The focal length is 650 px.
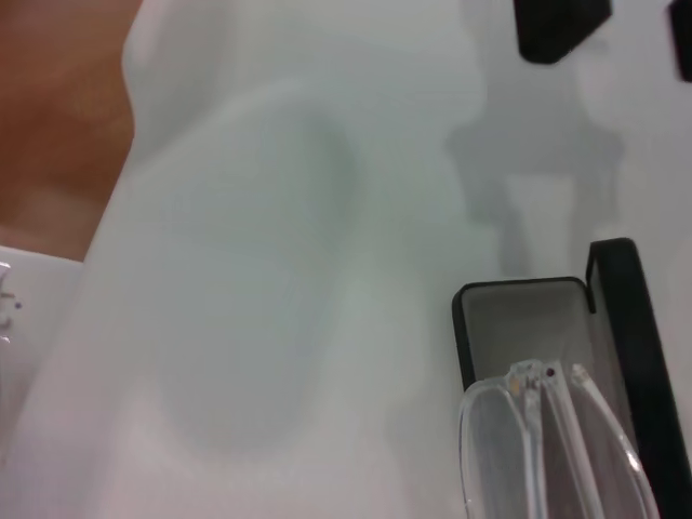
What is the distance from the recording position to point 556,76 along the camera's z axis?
0.386 meters

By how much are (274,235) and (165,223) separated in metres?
0.053

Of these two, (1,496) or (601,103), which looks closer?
(1,496)

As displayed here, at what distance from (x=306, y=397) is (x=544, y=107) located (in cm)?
21.3

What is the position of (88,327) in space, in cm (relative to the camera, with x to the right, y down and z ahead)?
(-12.1, 3.0, 30.0)

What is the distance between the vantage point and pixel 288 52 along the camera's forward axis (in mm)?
362

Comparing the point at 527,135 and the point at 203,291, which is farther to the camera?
the point at 527,135

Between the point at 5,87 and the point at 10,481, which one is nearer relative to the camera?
the point at 10,481

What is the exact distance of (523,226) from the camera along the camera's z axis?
0.351 m

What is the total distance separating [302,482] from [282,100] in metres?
0.195

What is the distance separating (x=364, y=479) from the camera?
299 mm

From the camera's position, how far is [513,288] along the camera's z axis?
326 millimetres

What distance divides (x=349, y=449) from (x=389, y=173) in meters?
0.143

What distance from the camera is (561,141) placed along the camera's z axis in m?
0.372

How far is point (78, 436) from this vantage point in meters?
0.286

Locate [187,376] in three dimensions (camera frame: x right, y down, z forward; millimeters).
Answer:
(-76, 53, 301)

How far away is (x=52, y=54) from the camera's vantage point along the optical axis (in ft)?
1.111
